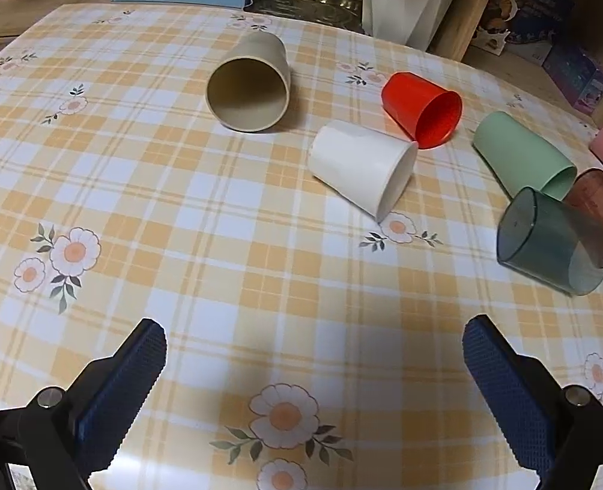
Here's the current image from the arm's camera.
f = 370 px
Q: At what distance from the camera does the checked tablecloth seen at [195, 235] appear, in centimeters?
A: 24.8 centimeters.
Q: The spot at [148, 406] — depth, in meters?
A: 0.181 meters.
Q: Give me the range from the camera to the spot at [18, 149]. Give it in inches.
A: 10.2 inches.
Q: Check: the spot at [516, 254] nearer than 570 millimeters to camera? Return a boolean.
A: True
